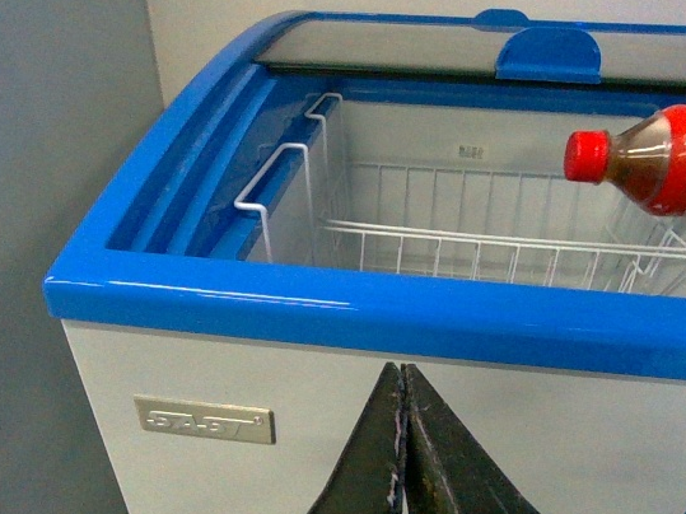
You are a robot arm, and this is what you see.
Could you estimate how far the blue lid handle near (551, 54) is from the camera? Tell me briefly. I'd say 0.392 m.
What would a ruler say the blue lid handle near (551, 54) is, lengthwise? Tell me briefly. around 0.075 m
